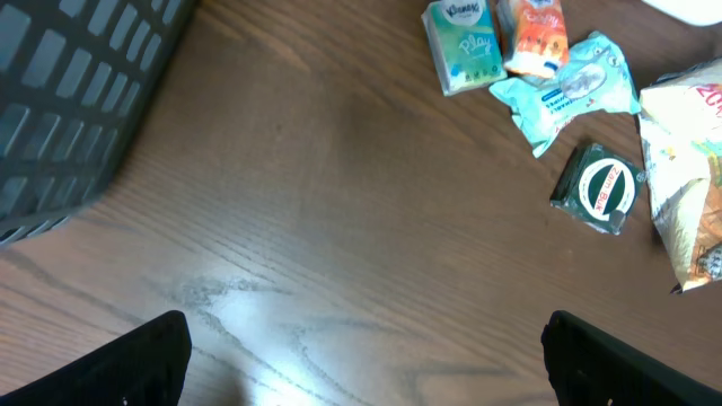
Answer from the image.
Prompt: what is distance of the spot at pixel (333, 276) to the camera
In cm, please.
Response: 32.2 cm

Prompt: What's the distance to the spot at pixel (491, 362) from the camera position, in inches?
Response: 13.5 in

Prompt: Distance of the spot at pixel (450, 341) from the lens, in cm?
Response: 33.7 cm

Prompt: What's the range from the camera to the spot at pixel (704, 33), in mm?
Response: 358 mm

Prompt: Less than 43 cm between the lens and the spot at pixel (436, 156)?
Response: Yes

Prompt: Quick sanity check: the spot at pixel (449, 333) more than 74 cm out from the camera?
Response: No

